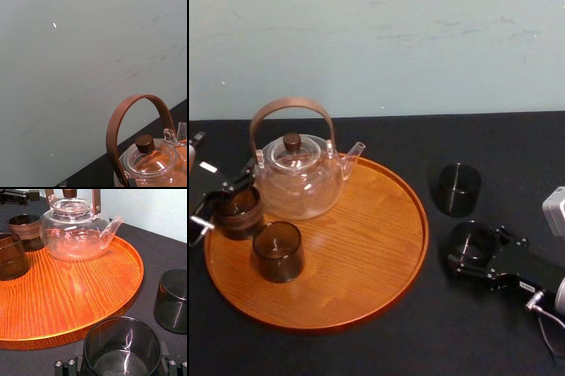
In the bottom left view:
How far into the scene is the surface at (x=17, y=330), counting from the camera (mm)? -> About 246mm.
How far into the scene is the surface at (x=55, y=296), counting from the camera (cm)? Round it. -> About 30cm.
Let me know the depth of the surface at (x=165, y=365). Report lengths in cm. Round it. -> About 14cm.
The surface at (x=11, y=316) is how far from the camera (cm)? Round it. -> About 27cm.
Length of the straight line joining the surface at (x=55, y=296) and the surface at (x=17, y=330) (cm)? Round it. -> About 8cm.
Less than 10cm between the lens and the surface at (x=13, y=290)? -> No.
